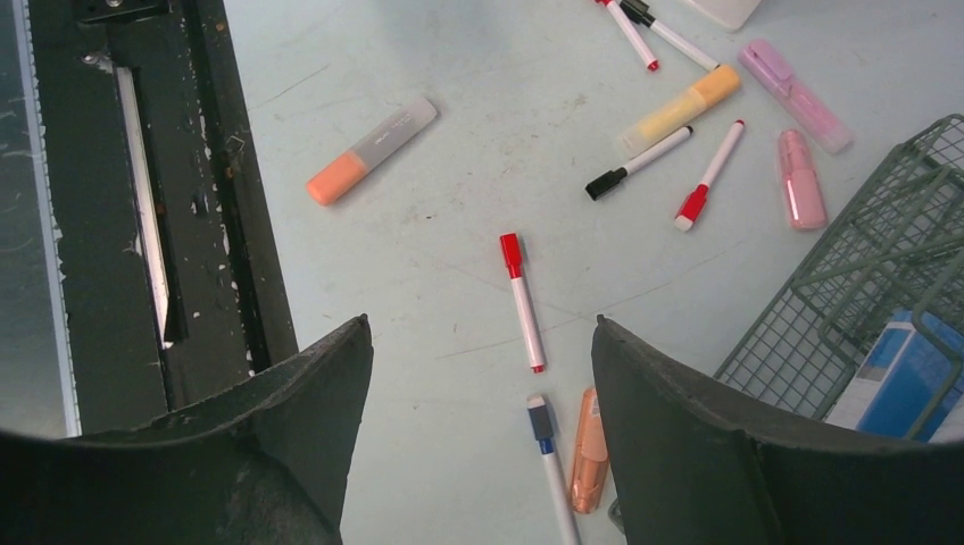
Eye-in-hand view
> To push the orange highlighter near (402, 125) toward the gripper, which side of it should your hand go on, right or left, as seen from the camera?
Left
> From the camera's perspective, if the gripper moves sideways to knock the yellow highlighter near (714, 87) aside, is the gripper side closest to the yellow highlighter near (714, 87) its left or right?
Right
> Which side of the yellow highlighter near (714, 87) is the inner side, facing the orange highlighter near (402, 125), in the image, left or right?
Left
